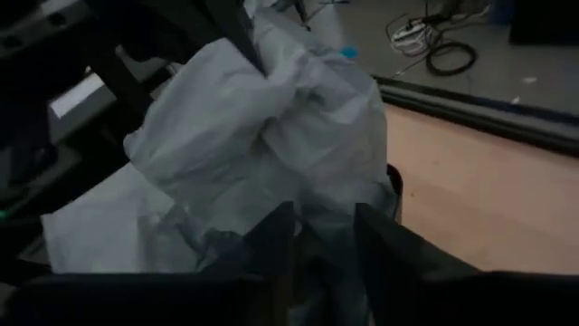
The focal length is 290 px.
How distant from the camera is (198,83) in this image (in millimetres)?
127

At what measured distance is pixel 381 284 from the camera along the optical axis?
75 mm

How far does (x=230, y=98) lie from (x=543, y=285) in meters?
0.11

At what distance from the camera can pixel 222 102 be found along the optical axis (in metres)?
0.12

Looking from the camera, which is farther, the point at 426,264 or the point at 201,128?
the point at 201,128

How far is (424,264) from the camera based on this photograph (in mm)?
61

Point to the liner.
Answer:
[272, 136]

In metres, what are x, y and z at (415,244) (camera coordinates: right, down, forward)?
(0.030, 0.019, 0.070)

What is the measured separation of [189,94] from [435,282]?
114 mm

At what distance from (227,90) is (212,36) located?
0.04 m

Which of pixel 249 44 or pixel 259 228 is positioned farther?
pixel 249 44

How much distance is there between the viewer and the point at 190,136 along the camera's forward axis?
0.12 metres

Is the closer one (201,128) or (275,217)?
(275,217)

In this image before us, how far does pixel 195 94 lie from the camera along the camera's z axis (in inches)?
4.97

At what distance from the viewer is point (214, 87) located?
126mm

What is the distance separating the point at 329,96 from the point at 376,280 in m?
0.08

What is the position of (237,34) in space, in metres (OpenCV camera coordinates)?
(-0.025, -0.063, 0.140)

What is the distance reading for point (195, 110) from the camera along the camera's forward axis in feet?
0.41
